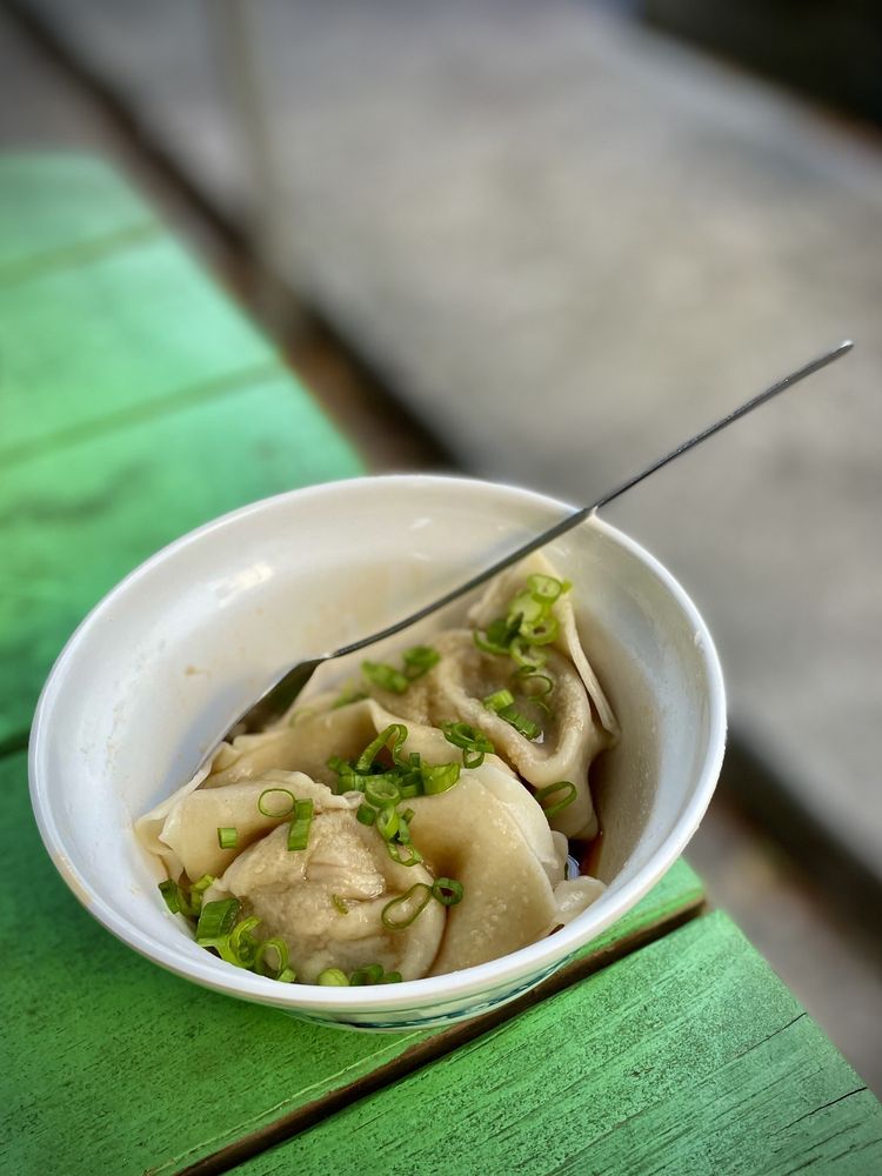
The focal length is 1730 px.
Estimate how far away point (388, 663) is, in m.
0.393
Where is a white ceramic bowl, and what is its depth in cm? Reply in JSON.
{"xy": [327, 603], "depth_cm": 38.8}
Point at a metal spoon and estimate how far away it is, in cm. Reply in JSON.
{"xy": [307, 669], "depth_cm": 38.0}
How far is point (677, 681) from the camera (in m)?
0.341
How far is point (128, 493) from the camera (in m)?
0.486
